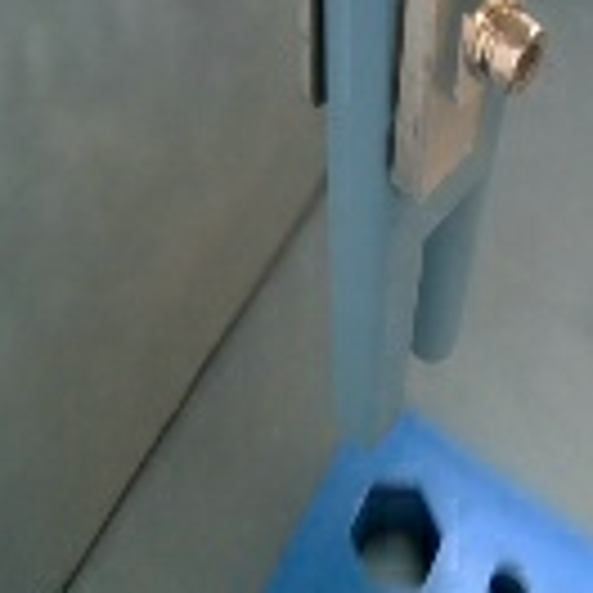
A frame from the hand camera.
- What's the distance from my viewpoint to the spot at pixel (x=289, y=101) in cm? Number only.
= 47.5
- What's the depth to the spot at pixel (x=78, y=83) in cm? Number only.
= 39.5
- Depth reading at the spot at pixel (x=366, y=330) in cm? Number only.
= 19.2
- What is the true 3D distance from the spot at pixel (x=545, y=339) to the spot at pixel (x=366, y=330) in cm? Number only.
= 27.5
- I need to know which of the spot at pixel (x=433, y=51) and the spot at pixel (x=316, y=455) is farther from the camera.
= spot at pixel (x=316, y=455)
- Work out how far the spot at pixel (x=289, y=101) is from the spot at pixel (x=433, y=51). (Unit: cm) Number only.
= 36.6
